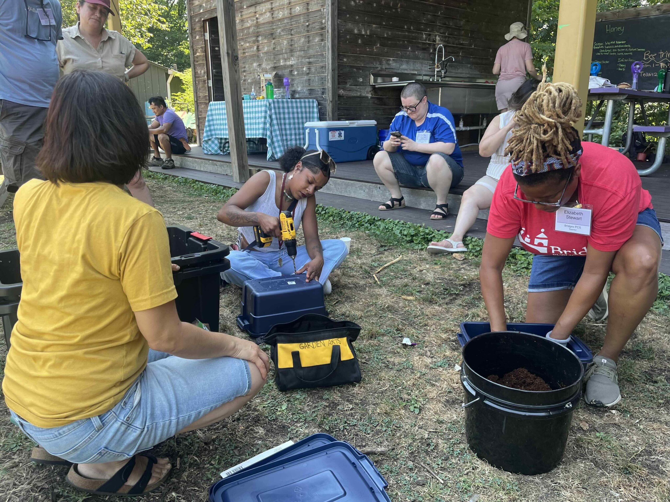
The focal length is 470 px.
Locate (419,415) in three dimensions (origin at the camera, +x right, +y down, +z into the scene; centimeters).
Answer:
(34, 65, 188)

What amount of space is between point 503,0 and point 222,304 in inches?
367

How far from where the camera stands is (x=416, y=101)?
4180 millimetres

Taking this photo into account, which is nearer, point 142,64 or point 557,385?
point 557,385

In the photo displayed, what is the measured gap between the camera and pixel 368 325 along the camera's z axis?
262 cm

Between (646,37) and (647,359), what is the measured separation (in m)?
7.43

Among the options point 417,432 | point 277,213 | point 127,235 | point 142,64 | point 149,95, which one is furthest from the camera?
point 149,95

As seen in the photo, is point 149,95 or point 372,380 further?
point 149,95

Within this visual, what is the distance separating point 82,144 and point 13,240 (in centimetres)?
373

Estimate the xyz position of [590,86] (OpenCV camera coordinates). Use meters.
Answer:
(2.63, -1.70, 4.86)

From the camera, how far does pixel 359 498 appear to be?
133 centimetres

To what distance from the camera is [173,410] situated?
135 centimetres

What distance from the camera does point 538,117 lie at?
1534mm

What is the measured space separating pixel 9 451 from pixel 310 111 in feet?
21.9

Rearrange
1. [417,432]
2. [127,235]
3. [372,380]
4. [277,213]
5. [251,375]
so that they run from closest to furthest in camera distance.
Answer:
[127,235], [251,375], [417,432], [372,380], [277,213]

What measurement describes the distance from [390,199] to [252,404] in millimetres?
3459

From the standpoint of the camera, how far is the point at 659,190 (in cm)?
440

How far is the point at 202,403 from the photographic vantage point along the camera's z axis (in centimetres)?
140

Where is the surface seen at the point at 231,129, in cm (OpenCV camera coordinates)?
(-134, -158, 615)

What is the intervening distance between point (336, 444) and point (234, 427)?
0.51 m

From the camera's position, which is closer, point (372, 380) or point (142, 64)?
point (372, 380)

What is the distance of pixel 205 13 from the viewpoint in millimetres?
9312

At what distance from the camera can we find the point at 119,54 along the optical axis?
3732 millimetres
